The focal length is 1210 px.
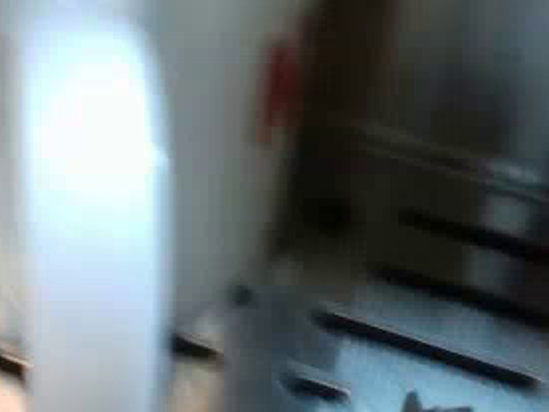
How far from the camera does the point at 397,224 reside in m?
0.308

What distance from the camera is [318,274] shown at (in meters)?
0.294

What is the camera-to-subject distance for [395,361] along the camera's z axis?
276 millimetres

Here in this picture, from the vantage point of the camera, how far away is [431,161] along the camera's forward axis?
1.065 ft

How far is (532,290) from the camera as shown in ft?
0.969

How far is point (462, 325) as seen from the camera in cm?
28.6

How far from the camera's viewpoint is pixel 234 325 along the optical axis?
0.921ft

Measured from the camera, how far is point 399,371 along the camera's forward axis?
10.80 inches
